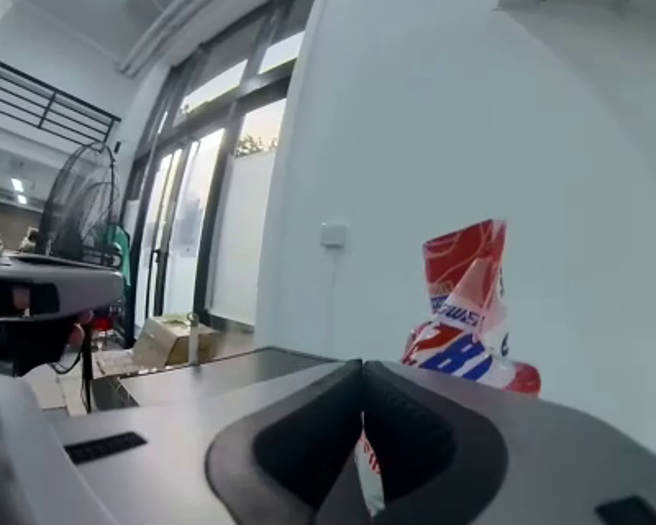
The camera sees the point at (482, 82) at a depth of 29in.
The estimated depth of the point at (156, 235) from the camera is 101in.
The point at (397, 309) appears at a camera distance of 33in.
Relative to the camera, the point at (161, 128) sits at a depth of 117in.
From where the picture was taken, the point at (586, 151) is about 21in away.
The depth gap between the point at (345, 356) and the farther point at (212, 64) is 71in.
